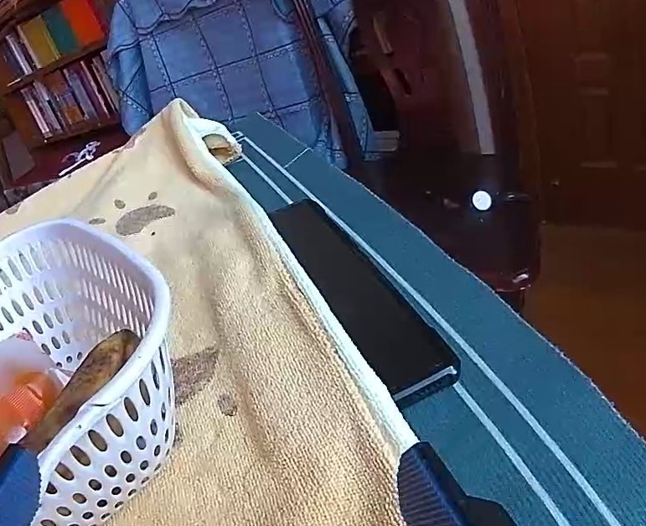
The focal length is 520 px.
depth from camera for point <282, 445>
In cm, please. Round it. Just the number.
18
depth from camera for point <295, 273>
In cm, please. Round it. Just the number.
25
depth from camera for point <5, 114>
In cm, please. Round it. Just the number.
174
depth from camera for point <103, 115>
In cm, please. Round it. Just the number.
163
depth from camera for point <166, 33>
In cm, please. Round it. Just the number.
109
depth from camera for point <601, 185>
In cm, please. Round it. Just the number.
126
